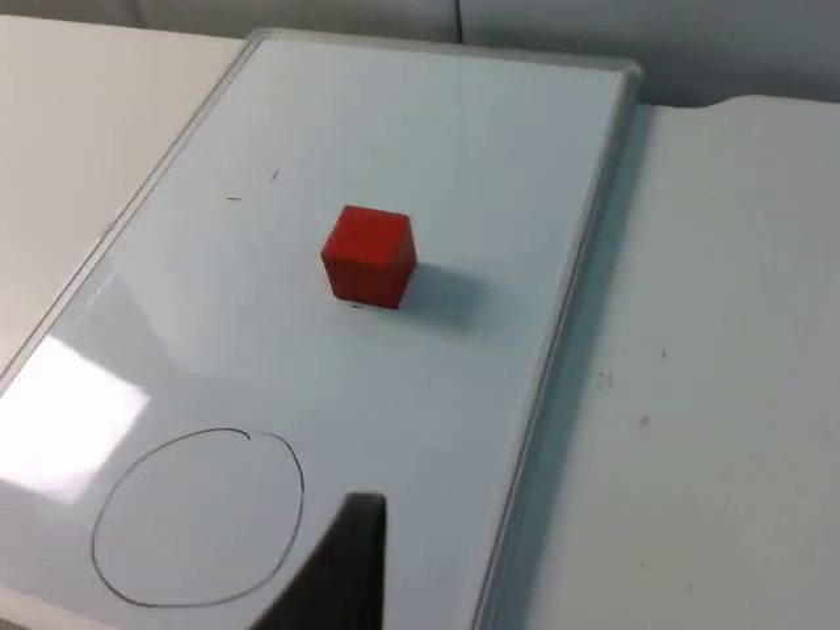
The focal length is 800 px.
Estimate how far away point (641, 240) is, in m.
0.600
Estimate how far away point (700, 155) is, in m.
0.644
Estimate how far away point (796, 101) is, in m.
0.666
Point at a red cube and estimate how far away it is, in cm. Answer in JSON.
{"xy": [369, 256], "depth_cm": 55.1}
